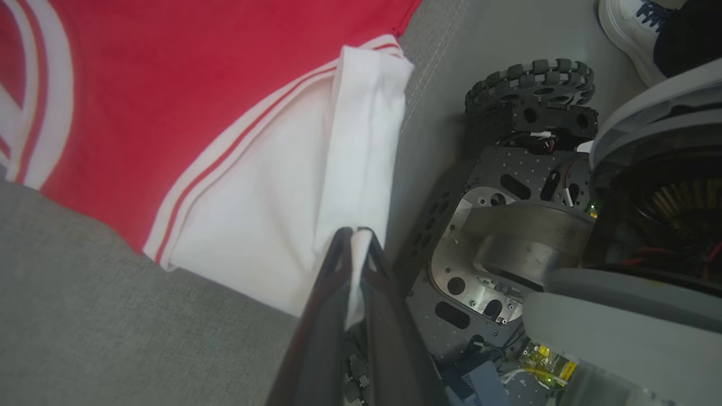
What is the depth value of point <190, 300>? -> 15 centimetres
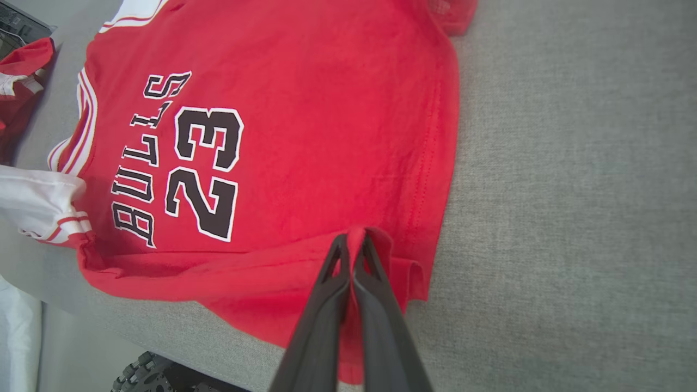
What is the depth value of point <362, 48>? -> 14 centimetres
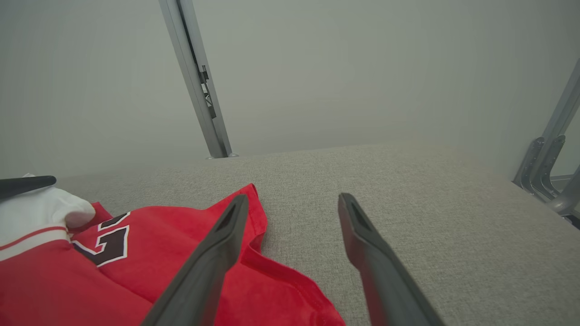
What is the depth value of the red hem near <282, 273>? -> 17 centimetres
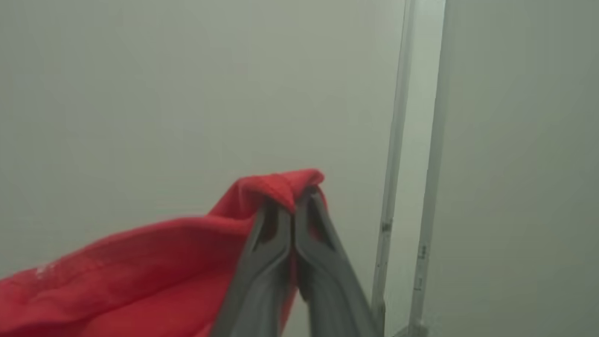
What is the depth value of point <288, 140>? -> 79 centimetres
